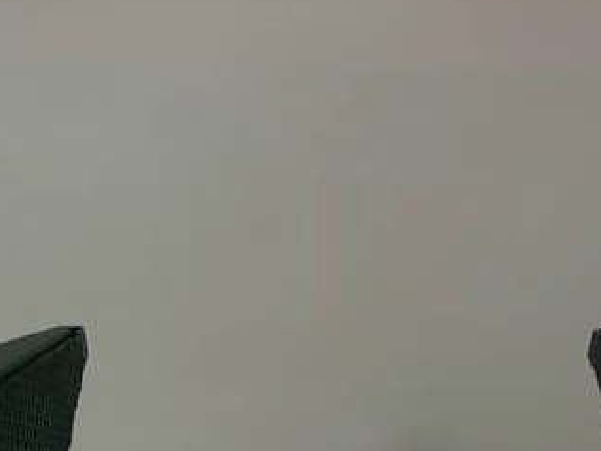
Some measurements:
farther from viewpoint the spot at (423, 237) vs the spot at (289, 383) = The spot at (423, 237).
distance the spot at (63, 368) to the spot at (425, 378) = 11.5 centimeters.
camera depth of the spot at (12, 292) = 22.6 centimeters.
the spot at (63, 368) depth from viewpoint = 9.1 centimeters.
